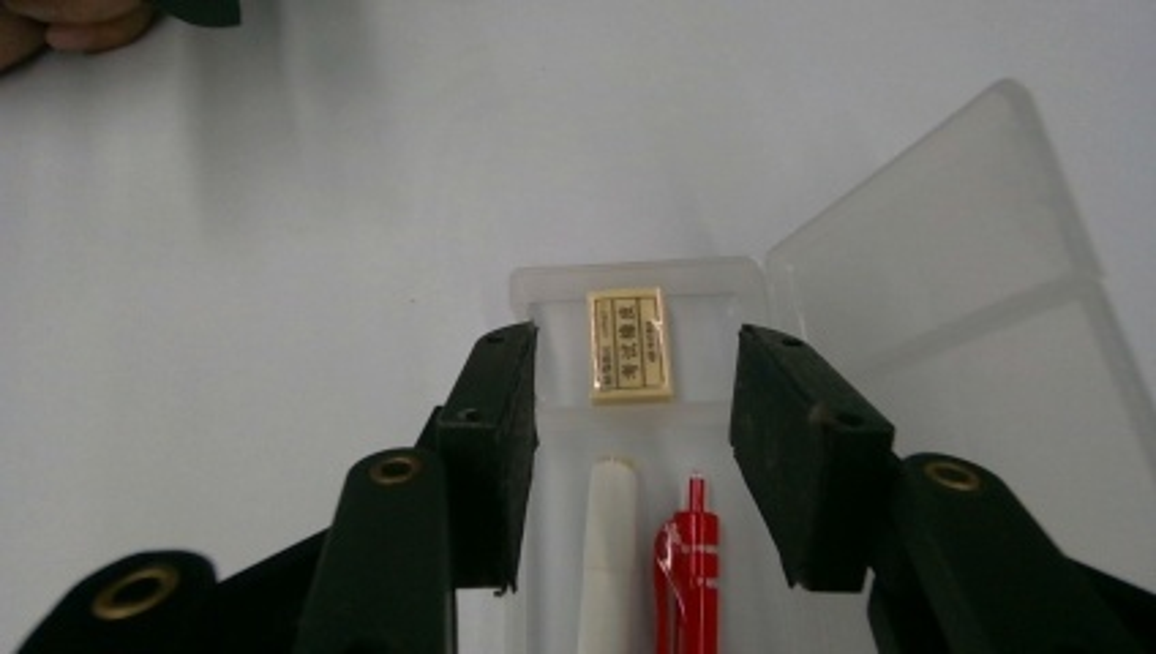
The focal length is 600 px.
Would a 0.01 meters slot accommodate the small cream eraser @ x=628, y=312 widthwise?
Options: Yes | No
No
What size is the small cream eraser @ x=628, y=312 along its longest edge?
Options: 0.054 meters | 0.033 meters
0.033 meters
